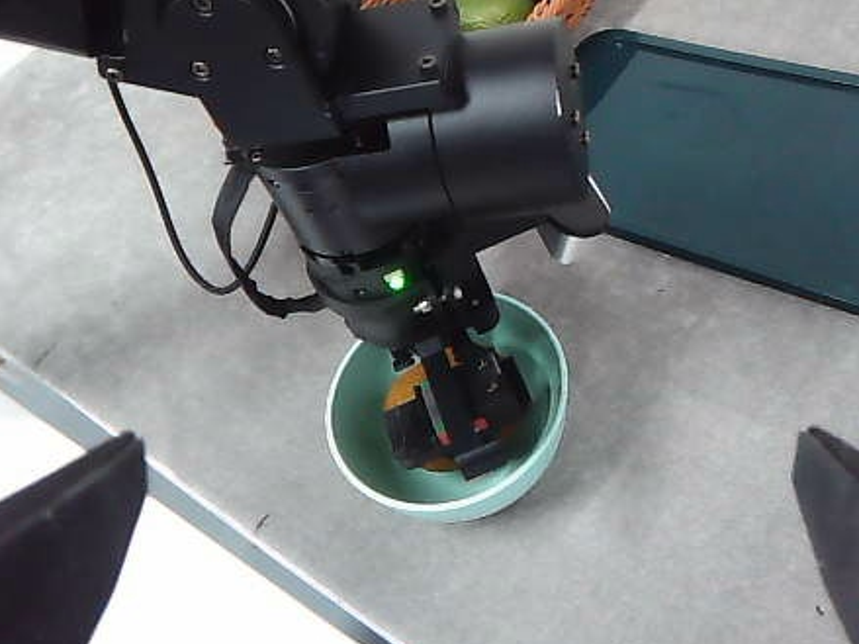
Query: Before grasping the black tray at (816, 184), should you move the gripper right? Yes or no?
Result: yes
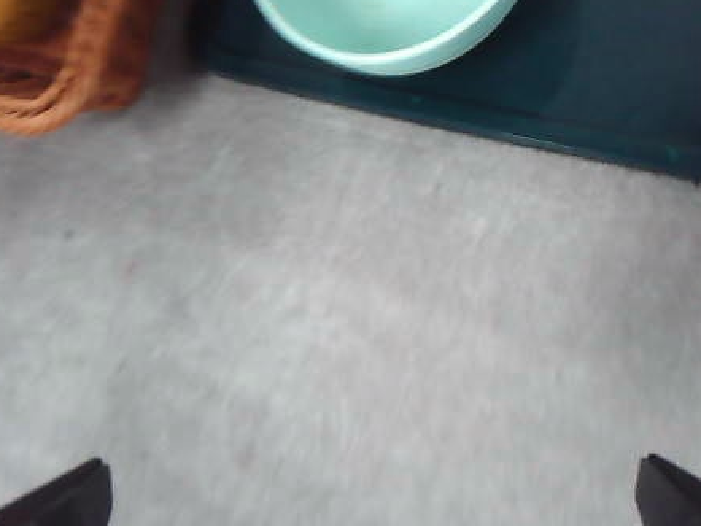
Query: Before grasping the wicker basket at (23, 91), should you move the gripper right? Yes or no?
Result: no
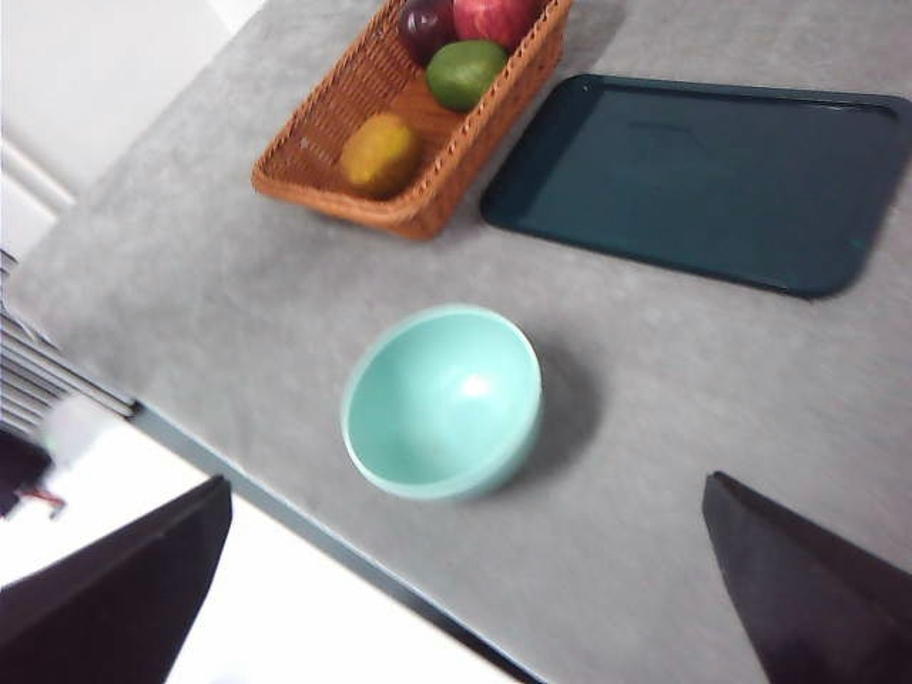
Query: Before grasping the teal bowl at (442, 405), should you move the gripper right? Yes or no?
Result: no
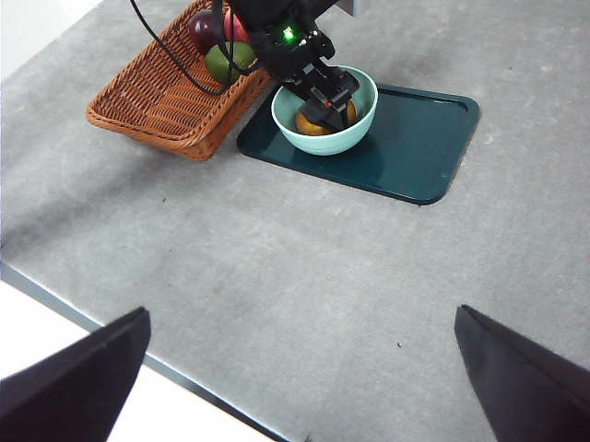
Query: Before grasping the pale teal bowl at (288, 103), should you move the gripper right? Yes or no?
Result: no
